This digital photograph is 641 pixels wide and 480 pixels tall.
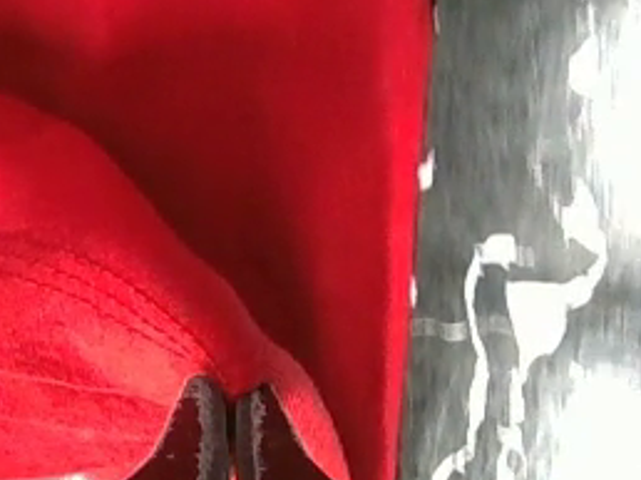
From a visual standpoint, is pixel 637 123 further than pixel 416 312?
No

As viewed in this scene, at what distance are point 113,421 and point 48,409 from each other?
0.044 feet

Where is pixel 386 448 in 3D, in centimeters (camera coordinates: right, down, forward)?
(1.7, 5.5, 25.5)

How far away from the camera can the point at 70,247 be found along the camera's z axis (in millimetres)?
168

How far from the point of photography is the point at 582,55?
0.193 meters

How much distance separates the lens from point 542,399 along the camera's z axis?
0.803ft

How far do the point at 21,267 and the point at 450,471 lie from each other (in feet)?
0.480

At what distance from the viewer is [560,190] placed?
210 mm

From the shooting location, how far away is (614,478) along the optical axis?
0.253 meters

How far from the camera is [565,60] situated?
0.637 feet

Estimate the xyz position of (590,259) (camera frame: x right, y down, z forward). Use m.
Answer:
(0.059, 0.004, 0.218)

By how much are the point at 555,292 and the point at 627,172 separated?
35mm

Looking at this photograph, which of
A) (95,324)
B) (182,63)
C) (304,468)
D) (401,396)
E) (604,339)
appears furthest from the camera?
(401,396)

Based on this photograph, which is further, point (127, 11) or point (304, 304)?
point (304, 304)

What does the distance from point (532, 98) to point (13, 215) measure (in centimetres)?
10.5

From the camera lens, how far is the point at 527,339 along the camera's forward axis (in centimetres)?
23.6

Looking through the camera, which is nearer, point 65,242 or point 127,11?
point 65,242

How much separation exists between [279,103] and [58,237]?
5.9cm

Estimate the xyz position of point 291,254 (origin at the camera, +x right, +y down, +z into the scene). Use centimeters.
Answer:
(-0.7, 0.4, 22.6)

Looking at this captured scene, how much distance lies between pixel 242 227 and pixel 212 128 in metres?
0.025

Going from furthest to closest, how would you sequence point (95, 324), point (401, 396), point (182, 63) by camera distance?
point (401, 396) → point (182, 63) → point (95, 324)

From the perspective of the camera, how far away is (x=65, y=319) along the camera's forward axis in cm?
16.5

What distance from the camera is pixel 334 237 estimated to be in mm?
222
